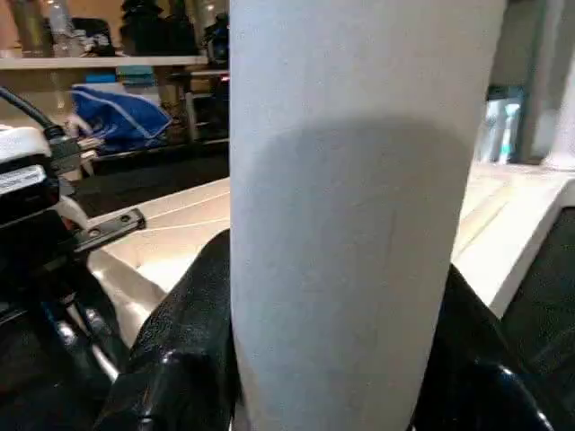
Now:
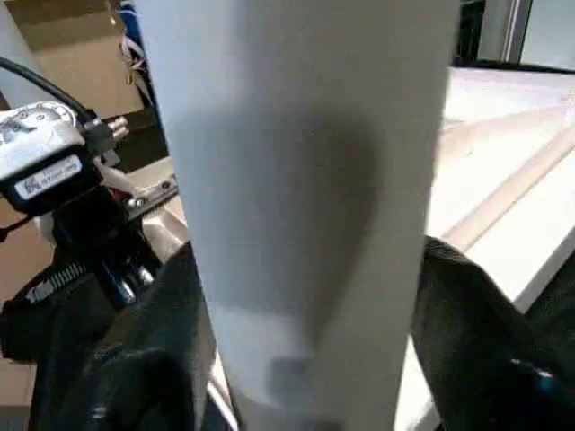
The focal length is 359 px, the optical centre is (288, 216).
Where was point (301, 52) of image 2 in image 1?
out of view
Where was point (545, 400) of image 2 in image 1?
on the gripper
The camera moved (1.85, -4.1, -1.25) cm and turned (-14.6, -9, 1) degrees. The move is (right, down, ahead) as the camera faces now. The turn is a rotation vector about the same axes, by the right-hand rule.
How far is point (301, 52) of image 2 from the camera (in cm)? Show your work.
Match in image 1: out of view, so can't triangulate
Depth by eye ≈ 4.7 cm
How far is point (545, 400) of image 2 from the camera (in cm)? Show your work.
Match in image 1: it moves with the camera, so can't triangulate
Depth by eye ≈ 5.4 cm
